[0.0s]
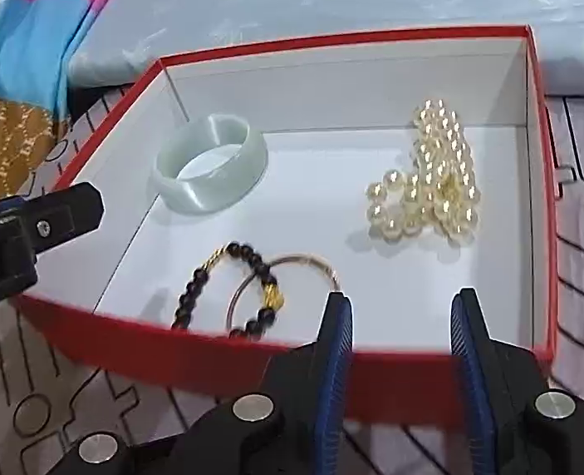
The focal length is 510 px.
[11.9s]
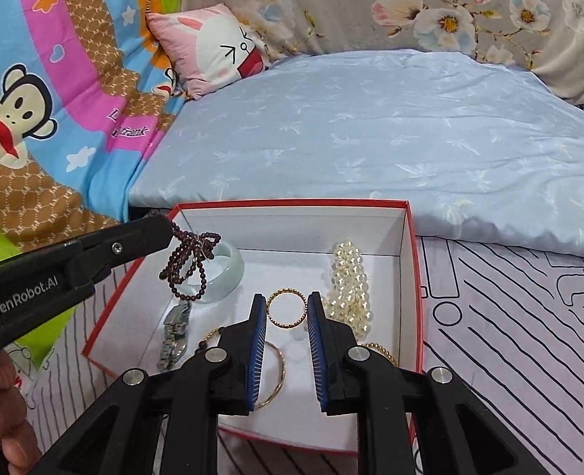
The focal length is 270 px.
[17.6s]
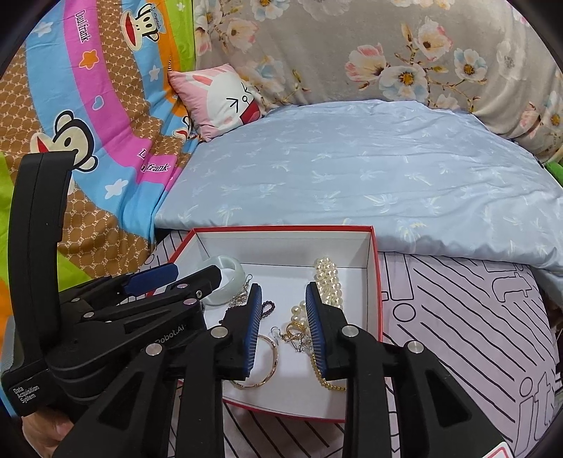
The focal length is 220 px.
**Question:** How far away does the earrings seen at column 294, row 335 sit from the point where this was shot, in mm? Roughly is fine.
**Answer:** 206 millimeters.

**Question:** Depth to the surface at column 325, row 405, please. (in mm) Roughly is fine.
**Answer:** 146 millimeters.

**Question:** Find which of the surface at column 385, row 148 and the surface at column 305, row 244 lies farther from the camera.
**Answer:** The surface at column 385, row 148.

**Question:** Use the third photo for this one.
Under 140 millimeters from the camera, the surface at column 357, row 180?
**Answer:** Nope.

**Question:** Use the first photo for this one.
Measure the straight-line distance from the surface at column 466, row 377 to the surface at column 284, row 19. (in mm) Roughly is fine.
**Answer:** 325 millimeters.

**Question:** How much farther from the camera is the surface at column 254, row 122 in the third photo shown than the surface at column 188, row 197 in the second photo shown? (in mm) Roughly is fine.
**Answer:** 487 millimeters.

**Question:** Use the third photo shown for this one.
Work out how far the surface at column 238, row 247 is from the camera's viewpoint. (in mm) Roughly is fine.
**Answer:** 280 millimeters.

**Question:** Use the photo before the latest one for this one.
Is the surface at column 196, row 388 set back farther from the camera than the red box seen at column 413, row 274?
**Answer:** Nope.

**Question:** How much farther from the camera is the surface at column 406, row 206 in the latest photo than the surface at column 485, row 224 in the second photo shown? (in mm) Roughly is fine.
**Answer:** 52 millimeters.

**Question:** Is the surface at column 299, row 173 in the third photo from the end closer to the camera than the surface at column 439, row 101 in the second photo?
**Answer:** Yep.

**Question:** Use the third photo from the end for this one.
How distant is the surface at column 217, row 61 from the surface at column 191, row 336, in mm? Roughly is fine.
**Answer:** 199 millimeters.

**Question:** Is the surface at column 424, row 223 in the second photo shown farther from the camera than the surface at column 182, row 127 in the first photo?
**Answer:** Nope.

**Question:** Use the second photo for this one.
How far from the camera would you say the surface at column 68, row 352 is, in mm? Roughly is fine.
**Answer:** 217 millimeters.

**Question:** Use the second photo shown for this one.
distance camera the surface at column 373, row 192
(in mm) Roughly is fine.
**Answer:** 267 millimeters.

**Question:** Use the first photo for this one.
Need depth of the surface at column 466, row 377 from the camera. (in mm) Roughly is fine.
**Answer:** 95 millimeters.

